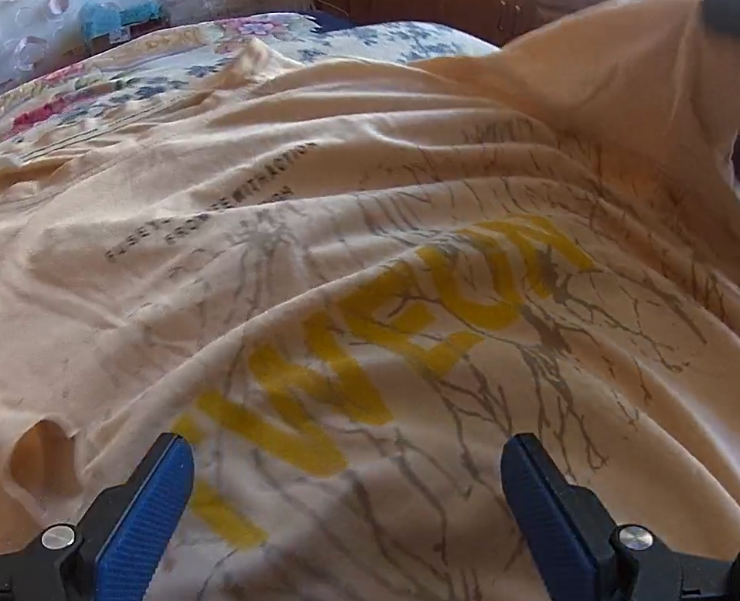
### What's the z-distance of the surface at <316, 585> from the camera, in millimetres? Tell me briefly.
Approximately 101 mm.

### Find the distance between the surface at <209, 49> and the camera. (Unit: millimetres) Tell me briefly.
1016 mm.

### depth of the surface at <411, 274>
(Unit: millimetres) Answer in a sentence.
The camera is 161 mm from the surface at <411, 274>.

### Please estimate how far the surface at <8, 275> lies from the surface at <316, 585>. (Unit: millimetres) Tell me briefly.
162 mm

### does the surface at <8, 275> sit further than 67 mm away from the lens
yep

